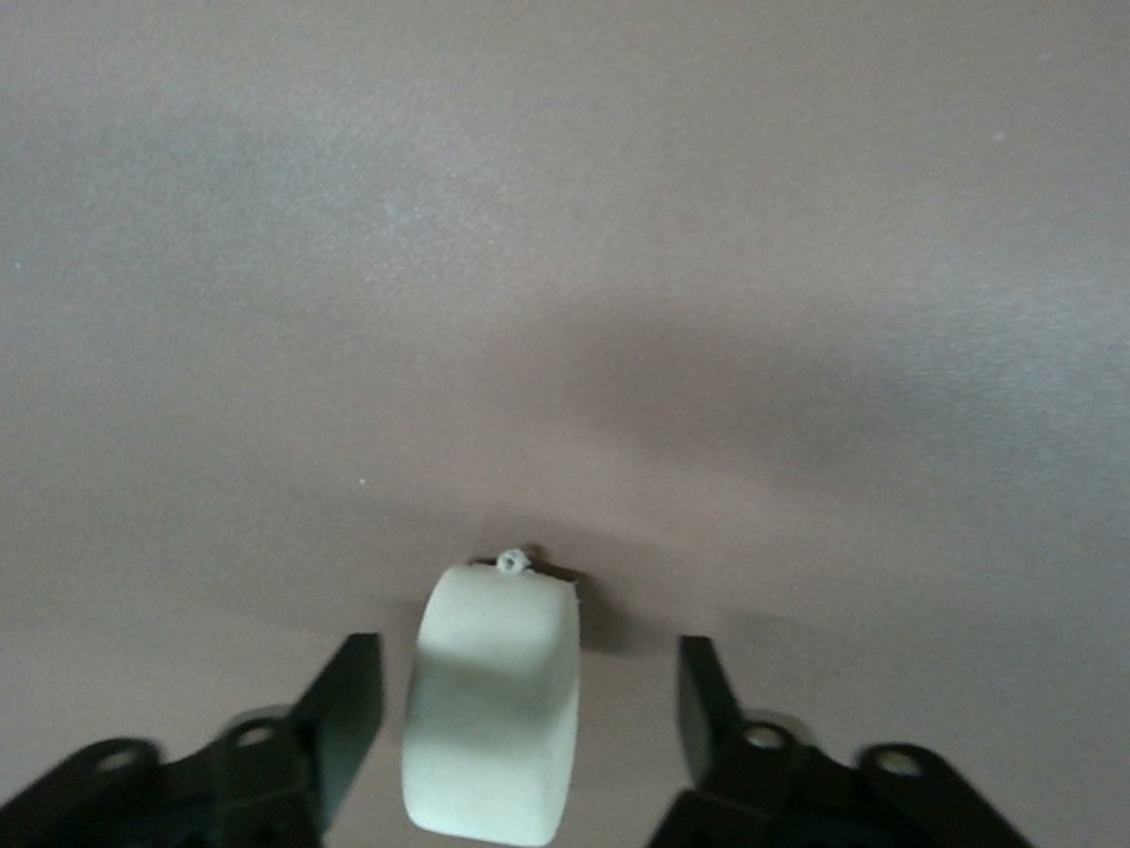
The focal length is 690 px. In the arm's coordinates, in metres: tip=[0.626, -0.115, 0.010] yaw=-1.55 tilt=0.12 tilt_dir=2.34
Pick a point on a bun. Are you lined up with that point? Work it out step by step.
Bun: pixel (493, 698)
Going straight down, the gripper lands at: (527, 690)
Offset right in the picture ≈ -0.003 m
Offset up in the picture ≈ 0.013 m
Picture right, in the arm's axes = (cos(yaw), sin(yaw)) = (cos(-1.55), sin(-1.55)) = (0.021, -1.000)
Picture up, in the arm's axes = (-sin(yaw), cos(yaw)) = (1.000, 0.021)
Move = offset right × picture right + offset up × picture up = -0.003 × (0.021, -1.000) + 0.013 × (1.000, 0.021) = (0.013, 0.003) m
Target = tip + move = (0.626, -0.115) + (0.013, 0.003) = (0.639, -0.112) m
Length of the move = √(0.013² + 0.003²) = 0.013 m
Lined up (within 0.02 m)? 0.013 < 0.02, so yes
